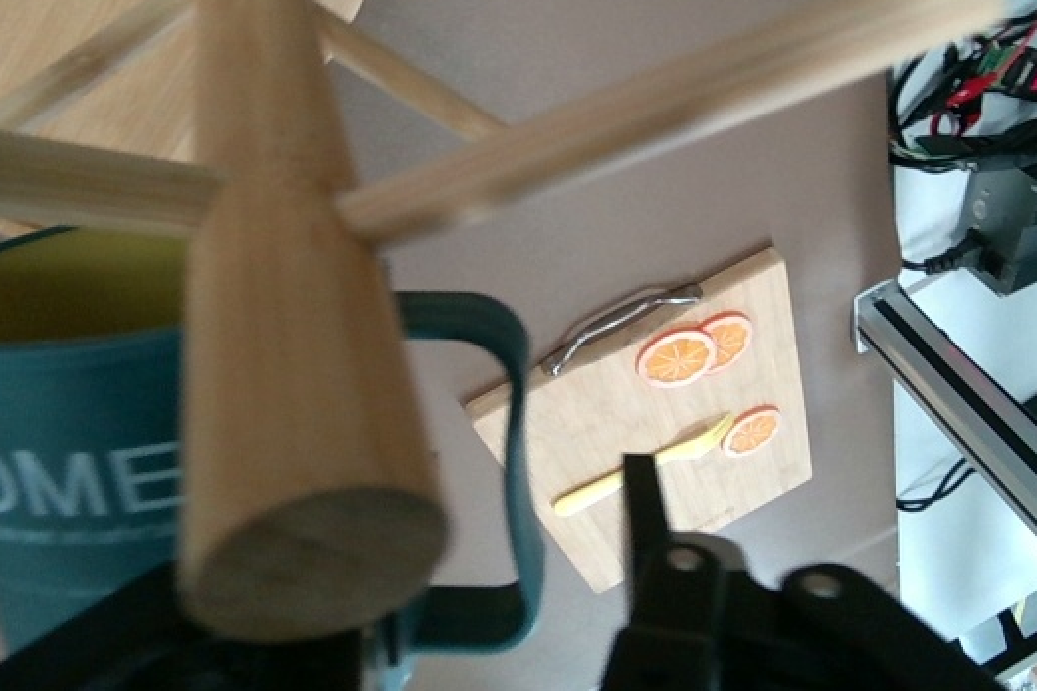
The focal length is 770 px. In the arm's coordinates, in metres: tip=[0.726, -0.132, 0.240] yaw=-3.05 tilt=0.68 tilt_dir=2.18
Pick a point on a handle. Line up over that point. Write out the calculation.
Handle: at (639, 305)
Going straight down, the gripper lands at: (523, 520)
Error right in the picture ≈ 0.153 m
Error up in the picture ≈ -0.204 m (as if seen from straight overhead; perspective puts the point's pixel above the landing spot)
Picture right, in the arm's axes = (cos(yaw), sin(yaw)) = (cos(-3.05), sin(-3.05)) = (-0.996, -0.091)
Picture up, in the arm's axes = (-sin(yaw), cos(yaw)) = (0.091, -0.996)
Move = error right × picture right + error up × picture up = 0.153 × (-0.996, -0.091) + (-0.204) × (0.091, -0.996) = (-0.171, 0.189) m
Goal = tip + move = (0.726, -0.132) + (-0.171, 0.189) = (0.555, 0.057) m
Length of the move = √((-0.171)² + 0.189²) = 0.255 m
Lined up already (within 0.02 m)? 0.255 ≥ 0.02, so no
